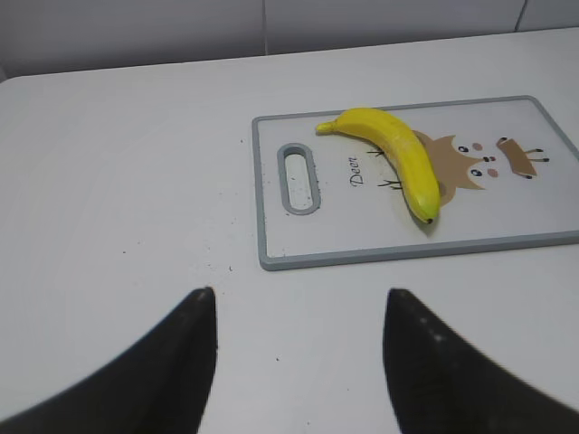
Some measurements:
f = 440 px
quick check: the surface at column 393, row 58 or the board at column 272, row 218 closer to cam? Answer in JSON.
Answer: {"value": "board at column 272, row 218"}
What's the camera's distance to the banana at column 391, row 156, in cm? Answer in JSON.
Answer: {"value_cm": 47.4}
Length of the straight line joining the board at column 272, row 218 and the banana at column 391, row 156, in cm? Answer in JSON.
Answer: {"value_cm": 14.3}
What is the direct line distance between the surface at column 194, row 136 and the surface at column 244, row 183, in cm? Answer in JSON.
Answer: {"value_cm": 10.9}
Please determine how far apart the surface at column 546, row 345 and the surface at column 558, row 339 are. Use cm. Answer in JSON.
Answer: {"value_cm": 1.2}
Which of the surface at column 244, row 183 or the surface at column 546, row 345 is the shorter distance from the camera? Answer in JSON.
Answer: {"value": "surface at column 546, row 345"}
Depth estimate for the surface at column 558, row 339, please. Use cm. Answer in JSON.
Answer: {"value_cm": 35.1}
